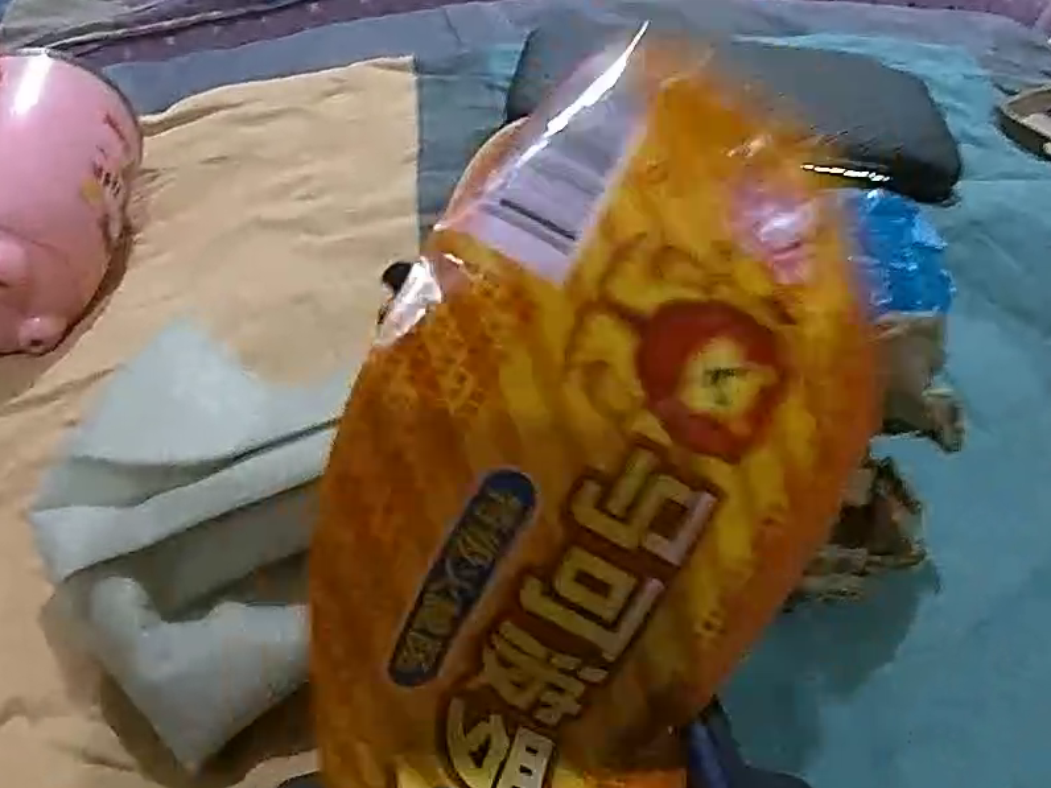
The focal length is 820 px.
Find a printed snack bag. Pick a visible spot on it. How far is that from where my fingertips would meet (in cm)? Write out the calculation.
Where the fingertips would meet: pixel (539, 723), depth ≈ 13.1 cm
Printed snack bag: pixel (610, 411), depth ≈ 7.6 cm
Ahead = object depth - fingertip depth = 7.6 - 13.1 = -5.5 cm
Right of the fingertips ≈ 0.7 cm
Down from the fingertips ≈ -4.4 cm
Straight-line distance = √(ahead² + right² + down²) = √((-5.5)² + 0.7² + (-4.4)²) = 7.1 cm
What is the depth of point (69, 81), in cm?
18.0
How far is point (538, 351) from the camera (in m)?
0.074
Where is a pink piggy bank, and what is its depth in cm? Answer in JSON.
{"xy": [16, 155], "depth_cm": 16.6}
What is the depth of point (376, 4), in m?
0.662
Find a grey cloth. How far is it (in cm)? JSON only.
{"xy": [170, 519], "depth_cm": 12.3}
